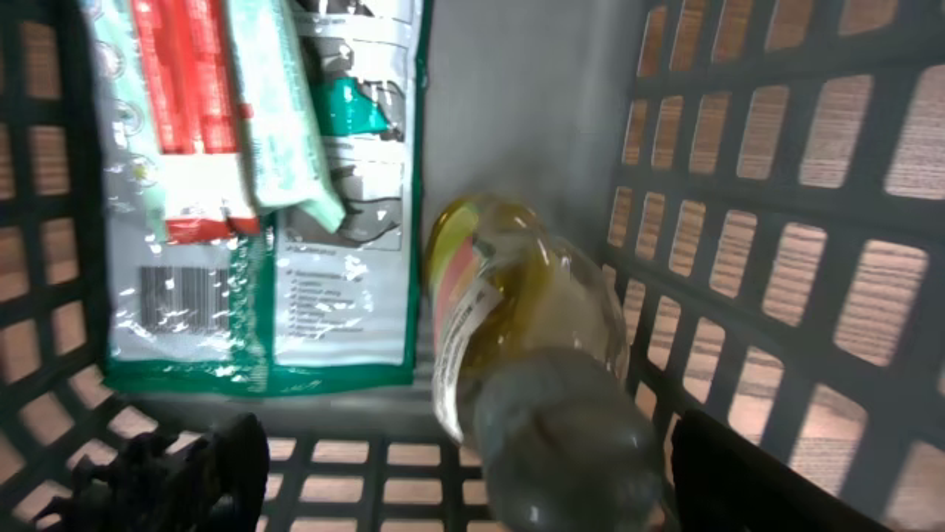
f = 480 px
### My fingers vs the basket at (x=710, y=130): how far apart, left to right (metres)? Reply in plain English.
In the left-right direction, the basket is displaced from the claw by 0.08 m to the right.

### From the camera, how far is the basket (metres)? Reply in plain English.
The depth of the basket is 0.16 m.

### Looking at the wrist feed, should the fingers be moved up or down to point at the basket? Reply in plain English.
Judging by the wrist camera, the tool tip reaches alignment with the basket by moving up.

